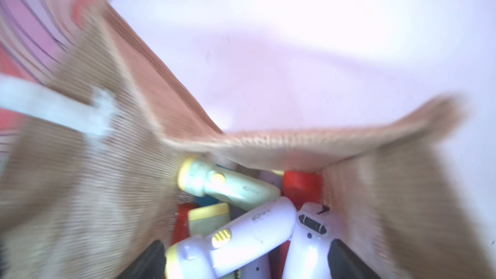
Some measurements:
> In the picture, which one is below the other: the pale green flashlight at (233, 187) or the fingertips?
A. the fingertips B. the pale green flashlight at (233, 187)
A
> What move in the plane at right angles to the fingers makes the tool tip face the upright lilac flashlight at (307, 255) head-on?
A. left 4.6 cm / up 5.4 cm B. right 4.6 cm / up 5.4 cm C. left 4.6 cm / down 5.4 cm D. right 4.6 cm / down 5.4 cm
D
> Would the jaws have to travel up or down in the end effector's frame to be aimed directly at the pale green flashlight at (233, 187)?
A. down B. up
A
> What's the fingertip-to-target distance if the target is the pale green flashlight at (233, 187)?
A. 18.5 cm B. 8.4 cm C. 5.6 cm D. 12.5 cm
D
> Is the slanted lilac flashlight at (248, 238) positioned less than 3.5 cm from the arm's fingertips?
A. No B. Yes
A
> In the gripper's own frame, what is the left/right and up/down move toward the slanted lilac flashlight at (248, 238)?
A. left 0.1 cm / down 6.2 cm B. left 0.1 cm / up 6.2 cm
A
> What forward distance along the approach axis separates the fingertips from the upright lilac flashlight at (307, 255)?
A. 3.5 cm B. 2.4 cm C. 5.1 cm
A
